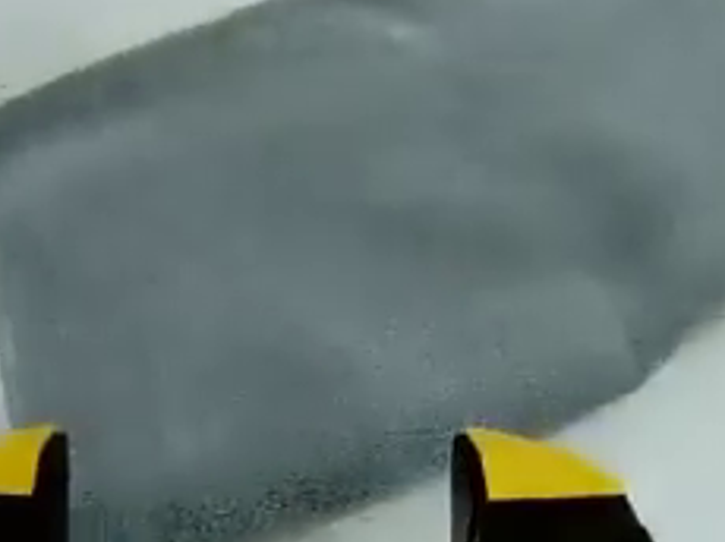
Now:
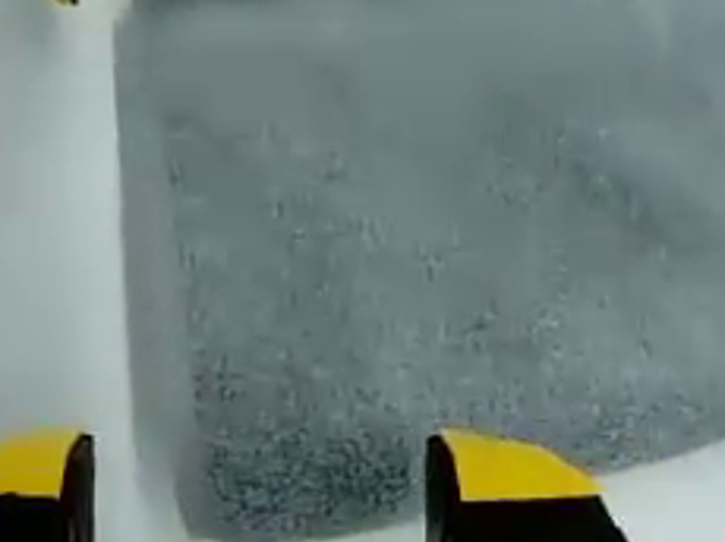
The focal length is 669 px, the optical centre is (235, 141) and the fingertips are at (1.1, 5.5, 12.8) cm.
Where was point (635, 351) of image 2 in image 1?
[464, 361]
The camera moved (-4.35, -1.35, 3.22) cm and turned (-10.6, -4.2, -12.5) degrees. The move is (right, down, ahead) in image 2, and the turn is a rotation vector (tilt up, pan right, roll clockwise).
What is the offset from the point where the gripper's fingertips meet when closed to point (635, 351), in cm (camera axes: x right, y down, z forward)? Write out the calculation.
In image 1: (464, 361)
Lens distortion: too large to triangulate
Estimated depth ~ 16.0 cm
Right of the camera ~ 11.5 cm
Down from the camera ~ 6.0 cm
From the fingertips = (right, down, depth) - fingertips = (11.5, 6.0, 16.0) - (1.1, 5.5, 12.8) = (10.4, 0.5, 3.2) cm
Between the fingers? no
